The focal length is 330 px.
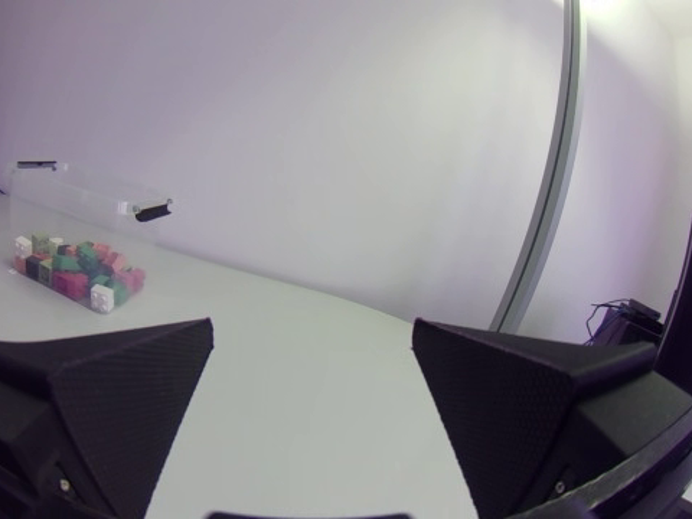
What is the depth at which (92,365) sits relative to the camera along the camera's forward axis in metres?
0.043

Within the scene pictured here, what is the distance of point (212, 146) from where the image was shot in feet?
2.318

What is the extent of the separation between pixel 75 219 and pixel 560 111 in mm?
956

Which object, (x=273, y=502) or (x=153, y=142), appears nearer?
(x=273, y=502)

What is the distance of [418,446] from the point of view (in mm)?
363

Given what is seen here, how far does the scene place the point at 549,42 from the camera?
29.97 inches

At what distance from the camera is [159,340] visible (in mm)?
67

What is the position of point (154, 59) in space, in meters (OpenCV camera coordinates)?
(-0.474, -0.505, 0.612)

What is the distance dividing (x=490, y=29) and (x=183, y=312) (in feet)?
3.515

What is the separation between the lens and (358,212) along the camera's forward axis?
2.665 ft

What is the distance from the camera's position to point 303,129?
73.4 centimetres

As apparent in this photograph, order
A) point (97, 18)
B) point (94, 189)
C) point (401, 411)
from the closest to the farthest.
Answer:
point (401, 411) < point (94, 189) < point (97, 18)

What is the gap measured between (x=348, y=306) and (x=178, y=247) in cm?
45.4

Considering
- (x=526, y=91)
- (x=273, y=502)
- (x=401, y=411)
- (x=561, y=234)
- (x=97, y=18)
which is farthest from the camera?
(x=561, y=234)

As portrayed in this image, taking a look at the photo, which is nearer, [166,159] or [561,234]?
[166,159]

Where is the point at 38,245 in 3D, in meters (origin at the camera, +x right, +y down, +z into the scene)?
(-0.465, -0.013, 0.334)

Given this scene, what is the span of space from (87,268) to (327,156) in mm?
581

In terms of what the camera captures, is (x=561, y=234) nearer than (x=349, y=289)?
No

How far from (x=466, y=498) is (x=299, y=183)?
71.2 centimetres

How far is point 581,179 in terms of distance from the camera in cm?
90.9

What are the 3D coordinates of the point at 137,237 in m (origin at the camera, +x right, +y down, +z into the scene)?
(-0.305, -0.030, 0.412)

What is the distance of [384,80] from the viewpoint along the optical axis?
2.401 ft
